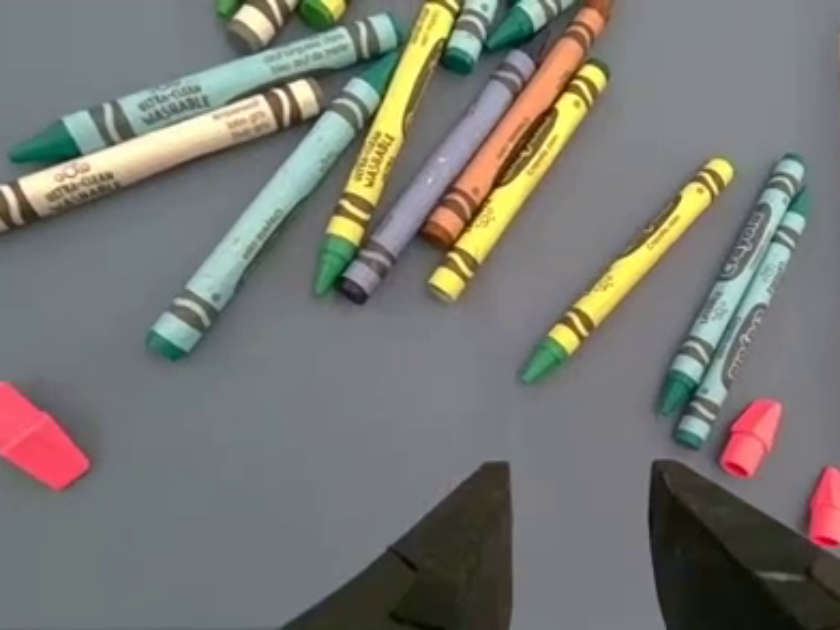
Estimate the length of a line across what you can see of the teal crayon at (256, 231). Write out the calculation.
Real size ≈ 9.2 cm
Opposite edges: (160, 354), (396, 54)
Size in the image = √((396 - 160)² + (354 - 54)²) = 382 px
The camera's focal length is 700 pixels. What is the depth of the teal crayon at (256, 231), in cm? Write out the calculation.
Depth = focal length × real size / size in the image = 700 × 9.2 / 382 = 16.9 cm
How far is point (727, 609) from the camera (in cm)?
7.7
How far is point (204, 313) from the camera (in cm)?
15.7
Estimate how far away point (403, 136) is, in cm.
17.4
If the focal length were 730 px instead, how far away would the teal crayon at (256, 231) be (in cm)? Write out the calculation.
Depth = focal length × real size / size in the image = 730 × 9.2 / 382 = 17.6 cm
